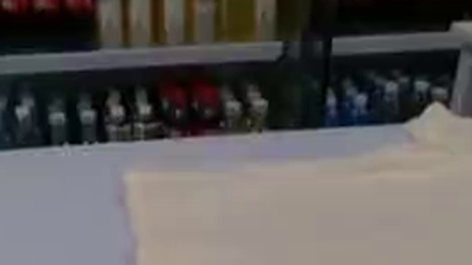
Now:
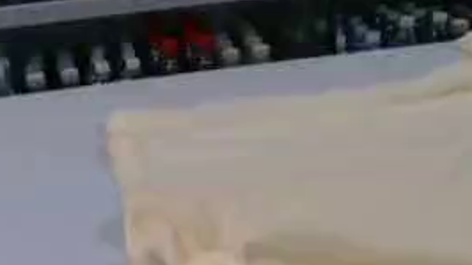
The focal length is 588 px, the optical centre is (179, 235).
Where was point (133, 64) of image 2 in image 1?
[146, 110]
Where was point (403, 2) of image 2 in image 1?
[390, 69]
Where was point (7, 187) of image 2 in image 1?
[51, 222]
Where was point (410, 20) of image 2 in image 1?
[395, 86]
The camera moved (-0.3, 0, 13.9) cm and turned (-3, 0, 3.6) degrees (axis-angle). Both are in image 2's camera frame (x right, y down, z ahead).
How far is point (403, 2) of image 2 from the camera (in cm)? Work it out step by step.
In image 1: (390, 69)
Lens distortion: small
Corrected for the turn = (390, 69) rotated by (3, 0, -3.6) degrees = (382, 22)
Parallax in x = 382 - 403 = -21 px
Pixels from centre = 382 - 179 = 203 px
Depth = (focal length * move right - pixels from centre * move ahead) / parallax = (588 * (-0.3) - 203 * 13.9) / (-21) = (-176.4 - 2821.7) / (-21) = -2998.1 / (-21) = 142.8 cm
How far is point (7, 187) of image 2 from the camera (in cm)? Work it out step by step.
In image 1: (51, 222)
Lens distortion: small
Corrected for the turn = (51, 222) rotated by (3, 0, -3.6) degrees = (49, 199)
Parallax in x = 49 - 7 = 42 px
Pixels from centre = 49 - 179 = -130 px
Depth = (focal length * move right - pixels from centre * move ahead) / parallax = (588 * (-0.3) - (-130) * 13.9) / 42 = (-176.4 - (-1807)) / 42 = 1630.6 / 42 = 38.8 cm
